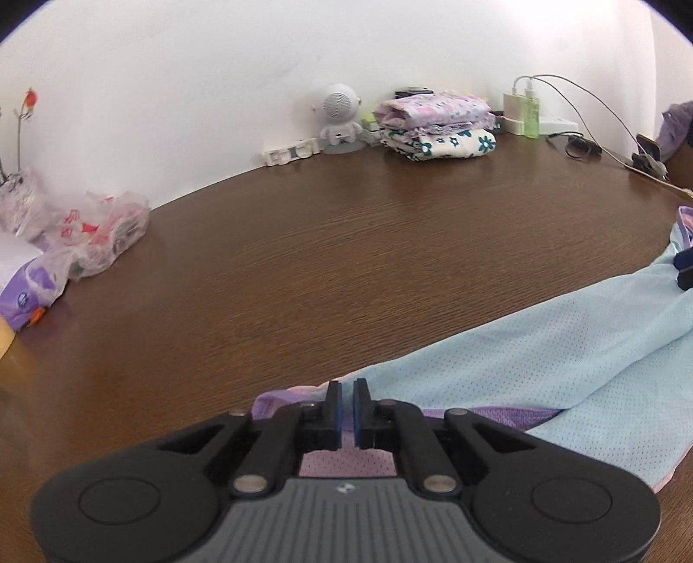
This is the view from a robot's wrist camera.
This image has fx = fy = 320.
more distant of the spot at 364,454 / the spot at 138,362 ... the spot at 138,362
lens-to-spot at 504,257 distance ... 9.4 inches
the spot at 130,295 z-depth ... 12.0 inches
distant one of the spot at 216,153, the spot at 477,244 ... the spot at 216,153
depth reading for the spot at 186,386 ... 7.8 inches
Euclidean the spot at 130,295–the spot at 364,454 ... 12.3 inches
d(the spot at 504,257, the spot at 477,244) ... 1.1 inches
